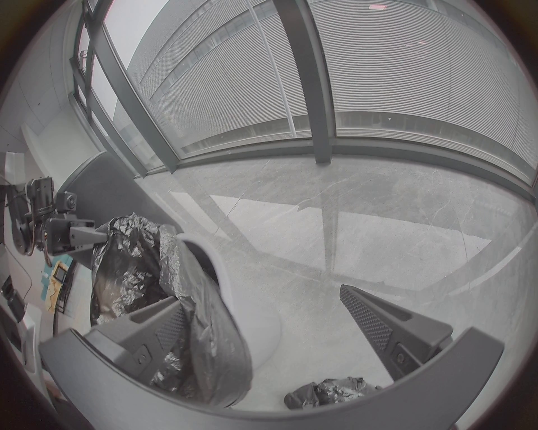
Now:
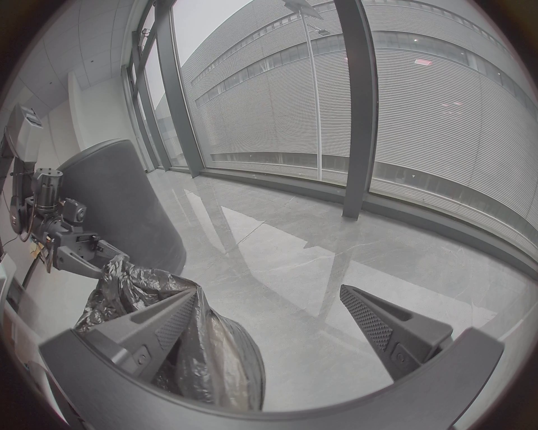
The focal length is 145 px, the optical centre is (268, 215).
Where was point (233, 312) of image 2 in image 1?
[240, 267]
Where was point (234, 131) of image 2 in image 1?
[197, 115]
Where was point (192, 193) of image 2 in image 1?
[174, 189]
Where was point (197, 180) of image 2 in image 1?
[176, 174]
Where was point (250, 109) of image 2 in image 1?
[207, 90]
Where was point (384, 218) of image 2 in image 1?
[355, 156]
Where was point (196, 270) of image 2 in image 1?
hidden
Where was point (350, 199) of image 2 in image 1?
[319, 146]
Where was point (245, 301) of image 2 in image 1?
[248, 255]
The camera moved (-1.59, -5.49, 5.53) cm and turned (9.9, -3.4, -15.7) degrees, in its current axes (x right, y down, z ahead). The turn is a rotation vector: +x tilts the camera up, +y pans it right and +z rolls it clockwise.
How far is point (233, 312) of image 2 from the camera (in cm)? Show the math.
In image 1: (240, 267)
Lens distortion: too large to triangulate
Estimated depth ≈ 32.3 cm
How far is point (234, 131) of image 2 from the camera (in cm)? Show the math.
In image 1: (197, 115)
Lens distortion: too large to triangulate
Estimated depth ≈ 87.4 cm
